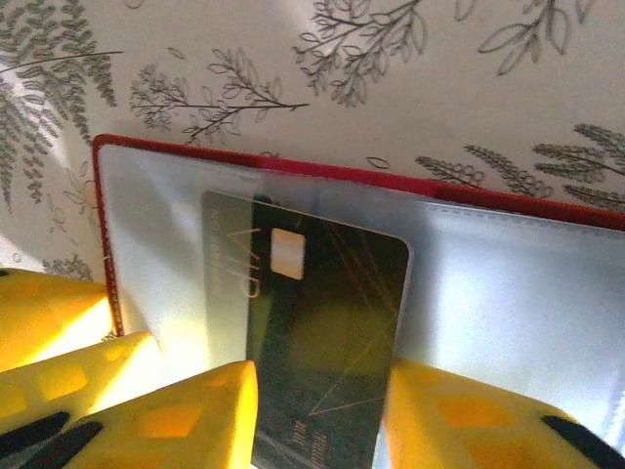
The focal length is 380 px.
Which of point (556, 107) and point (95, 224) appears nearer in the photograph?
point (556, 107)

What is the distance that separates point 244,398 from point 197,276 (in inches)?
1.61

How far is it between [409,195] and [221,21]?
0.064 meters

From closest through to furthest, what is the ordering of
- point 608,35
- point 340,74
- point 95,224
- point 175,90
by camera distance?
point 608,35 < point 340,74 < point 175,90 < point 95,224

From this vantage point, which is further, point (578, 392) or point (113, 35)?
point (113, 35)

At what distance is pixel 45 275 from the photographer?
136 millimetres

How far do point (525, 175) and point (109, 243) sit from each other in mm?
123

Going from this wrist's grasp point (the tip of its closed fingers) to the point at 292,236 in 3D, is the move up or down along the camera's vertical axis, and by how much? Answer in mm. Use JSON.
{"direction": "up", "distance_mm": 35}

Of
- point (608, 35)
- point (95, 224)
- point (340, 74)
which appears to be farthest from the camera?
point (95, 224)

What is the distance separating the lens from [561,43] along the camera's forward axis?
2.61 inches

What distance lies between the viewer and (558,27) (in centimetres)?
6.6

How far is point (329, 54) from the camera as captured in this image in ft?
0.278

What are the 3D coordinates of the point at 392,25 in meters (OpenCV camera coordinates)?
(0.016, -0.043, 0.078)

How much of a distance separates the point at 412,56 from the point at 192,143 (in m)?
0.064

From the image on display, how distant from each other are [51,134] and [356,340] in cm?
13.0

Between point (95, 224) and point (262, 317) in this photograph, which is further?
point (95, 224)

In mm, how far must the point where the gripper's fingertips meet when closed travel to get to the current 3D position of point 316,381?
5

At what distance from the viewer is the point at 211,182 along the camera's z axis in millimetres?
98

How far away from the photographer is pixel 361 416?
9.4 centimetres

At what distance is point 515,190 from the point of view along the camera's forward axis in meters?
0.075

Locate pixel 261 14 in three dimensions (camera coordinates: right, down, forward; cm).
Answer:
(-1.3, -5.2, 8.9)

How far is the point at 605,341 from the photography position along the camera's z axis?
0.223 ft

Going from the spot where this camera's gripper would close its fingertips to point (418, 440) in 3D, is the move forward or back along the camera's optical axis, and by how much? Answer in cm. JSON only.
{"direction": "back", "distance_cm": 2.8}

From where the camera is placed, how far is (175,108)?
4.25 inches

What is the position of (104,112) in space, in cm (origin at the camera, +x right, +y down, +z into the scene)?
(-6.7, -3.9, 12.1)

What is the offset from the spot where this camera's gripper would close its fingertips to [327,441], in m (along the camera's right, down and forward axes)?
(0.002, 0.019, 0.007)
